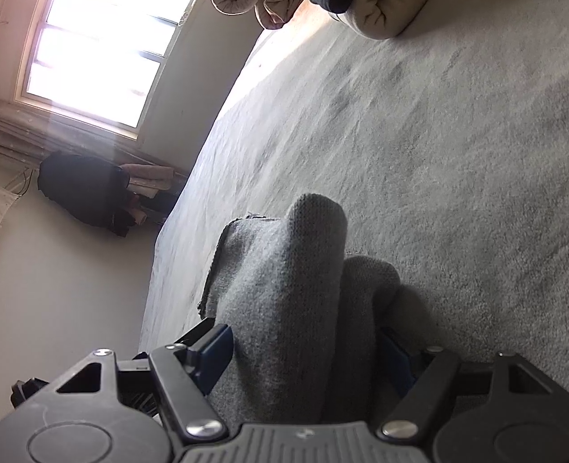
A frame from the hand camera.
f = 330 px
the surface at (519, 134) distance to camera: 11.5cm
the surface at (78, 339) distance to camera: 172.5cm
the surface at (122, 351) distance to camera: 184.8cm
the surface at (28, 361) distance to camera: 141.8cm
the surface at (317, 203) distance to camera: 12.1cm
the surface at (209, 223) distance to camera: 67.8cm
